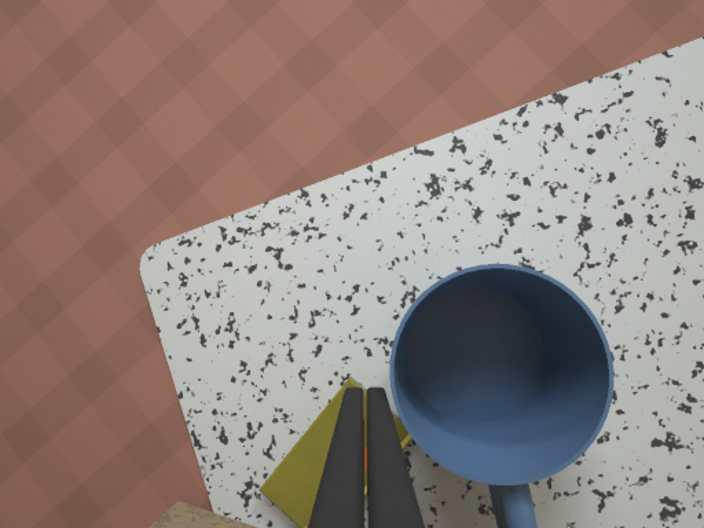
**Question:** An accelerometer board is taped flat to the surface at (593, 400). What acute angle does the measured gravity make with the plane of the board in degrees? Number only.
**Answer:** 1

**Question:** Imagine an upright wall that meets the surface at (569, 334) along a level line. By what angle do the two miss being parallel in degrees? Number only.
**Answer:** 5

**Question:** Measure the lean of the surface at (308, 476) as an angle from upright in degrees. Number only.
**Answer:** 90

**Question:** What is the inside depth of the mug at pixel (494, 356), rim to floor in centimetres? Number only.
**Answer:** 5.3

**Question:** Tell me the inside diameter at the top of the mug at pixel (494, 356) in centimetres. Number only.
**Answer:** 6.8

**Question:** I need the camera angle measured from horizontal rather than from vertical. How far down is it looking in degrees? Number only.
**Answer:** 83

